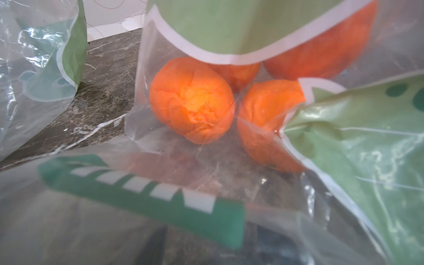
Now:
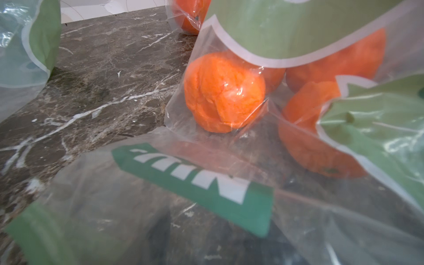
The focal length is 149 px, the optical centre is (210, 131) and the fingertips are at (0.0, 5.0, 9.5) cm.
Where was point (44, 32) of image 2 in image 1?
[73, 52]
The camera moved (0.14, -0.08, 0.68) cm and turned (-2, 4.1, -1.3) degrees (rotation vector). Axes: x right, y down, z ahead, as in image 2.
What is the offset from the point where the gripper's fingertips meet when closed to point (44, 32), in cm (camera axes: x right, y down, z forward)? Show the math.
Same point in image 1: (73, 52)
Lens distortion: small
With the camera's turn undone = (73, 52) rotated by (2, -4.1, 1.3) degrees = (51, 35)
Parallax in x = 51 - 44 = 7 px, too small to triangulate
Depth by eye ≈ 16.1 cm
Right of the camera ≈ -18.1 cm
Down from the camera ≈ -10.1 cm
From the fingertips = (right, down, depth) - fingertips = (-18.1, -10.1, 16.1) - (0.0, 5.0, 9.5) = (-18.1, -15.1, 6.6) cm
Would the fingertips close on that exact spot? no
